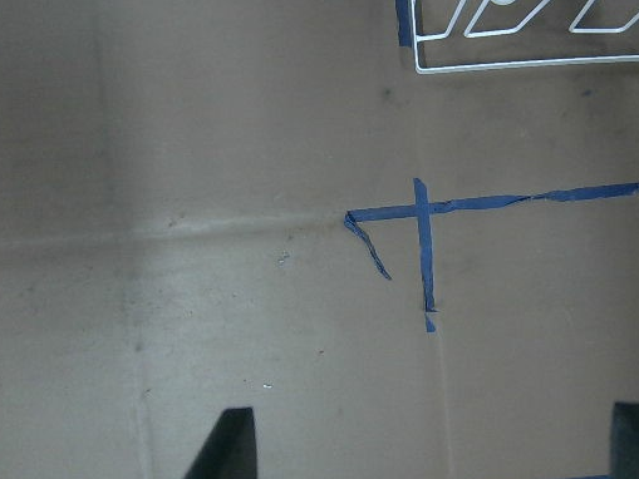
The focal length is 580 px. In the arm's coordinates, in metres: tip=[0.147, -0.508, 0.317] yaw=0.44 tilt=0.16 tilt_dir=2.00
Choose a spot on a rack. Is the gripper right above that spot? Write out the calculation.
Rack: at (554, 20)
Spot straight below the gripper: (403, 297)
Gap right in the image ≈ 0.130 m
Gap up in the image ≈ 0.225 m
Image right, in the arm's axes = (cos(yaw), sin(yaw)) = (cos(0.44), sin(0.44)) = (0.905, 0.426)
Image up, in the arm's axes = (-sin(yaw), cos(yaw)) = (-0.426, 0.905)
Move = gap right · image right + gap up · image up = 0.130 · (0.905, 0.426) + 0.225 · (-0.426, 0.905) = (0.022, 0.259) m
New position = tip + move = (0.147, -0.508) + (0.022, 0.259) = (0.169, -0.249) m
Distance to move = √(0.022² + 0.259²) = 0.260 m
Lined up (within 0.02 m)? 0.260 ≥ 0.02, so no
